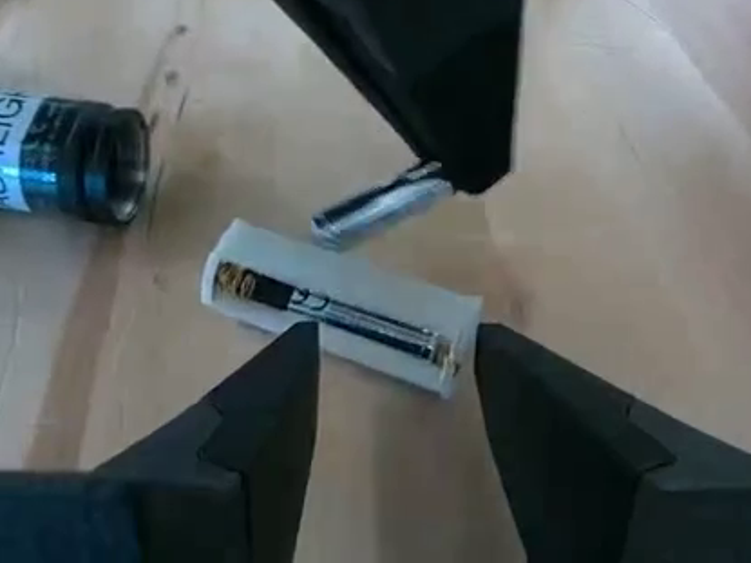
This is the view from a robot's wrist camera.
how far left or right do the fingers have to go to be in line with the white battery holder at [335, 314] For the white battery holder at [335, 314]: 1.2 centimeters left.
